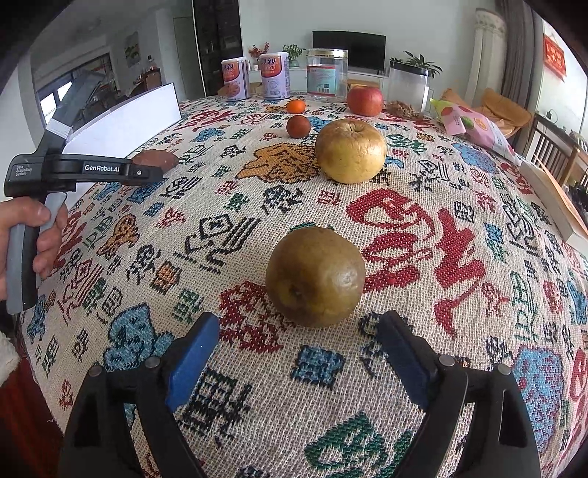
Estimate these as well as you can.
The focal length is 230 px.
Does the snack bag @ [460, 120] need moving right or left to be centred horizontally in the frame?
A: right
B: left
B: left

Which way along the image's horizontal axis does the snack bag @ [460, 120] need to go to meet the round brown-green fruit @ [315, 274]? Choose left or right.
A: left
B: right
A: left

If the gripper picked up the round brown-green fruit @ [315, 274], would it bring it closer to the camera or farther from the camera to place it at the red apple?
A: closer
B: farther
B: farther

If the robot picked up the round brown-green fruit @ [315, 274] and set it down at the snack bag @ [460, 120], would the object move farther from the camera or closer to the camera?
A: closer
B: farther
B: farther

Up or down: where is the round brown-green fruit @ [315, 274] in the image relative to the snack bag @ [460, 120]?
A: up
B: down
B: down

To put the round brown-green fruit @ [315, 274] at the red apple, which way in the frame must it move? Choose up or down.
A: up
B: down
A: up

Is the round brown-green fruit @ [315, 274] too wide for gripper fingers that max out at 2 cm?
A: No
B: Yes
B: Yes

